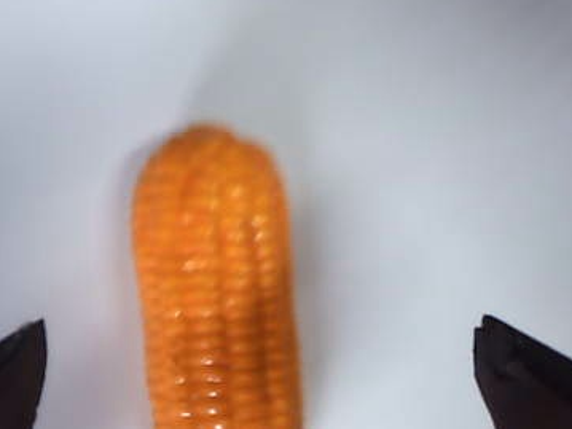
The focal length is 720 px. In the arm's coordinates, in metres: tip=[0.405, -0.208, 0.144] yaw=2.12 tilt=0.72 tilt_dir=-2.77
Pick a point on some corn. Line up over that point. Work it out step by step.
Corn: at (217, 342)
Going straight down, the gripper lands at: (227, 381)
Offset right in the image ~ -0.003 m
Offset up in the image ~ 0.011 m
Image right, in the arm's axes = (cos(yaw), sin(yaw)) = (cos(2.12), sin(2.12)) = (-0.522, 0.853)
Image up, in the arm's axes = (-sin(yaw), cos(yaw)) = (-0.853, -0.522)
Move = offset right * image right + offset up * image up = -0.003 * (-0.522, 0.853) + 0.011 * (-0.853, -0.522) = (-0.008, -0.008) m
Goal = tip + move = (0.405, -0.208) + (-0.008, -0.008) = (0.397, -0.216) m
Distance to move = sqrt((-0.008)**2 + (-0.008)**2) = 0.011 m
Lined up to begin with (within 0.02 m)? 0.011 < 0.02, so yes
